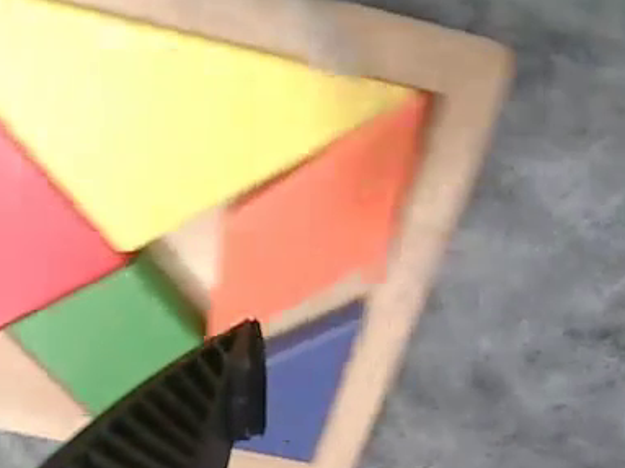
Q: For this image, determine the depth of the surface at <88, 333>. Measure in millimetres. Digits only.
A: 173
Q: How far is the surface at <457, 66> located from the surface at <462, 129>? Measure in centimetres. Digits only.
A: 1.3
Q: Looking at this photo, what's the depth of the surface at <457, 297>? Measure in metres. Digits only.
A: 0.171
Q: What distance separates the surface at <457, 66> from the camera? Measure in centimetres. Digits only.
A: 14.0
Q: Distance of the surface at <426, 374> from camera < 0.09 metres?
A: no
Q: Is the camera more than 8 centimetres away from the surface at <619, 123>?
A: yes
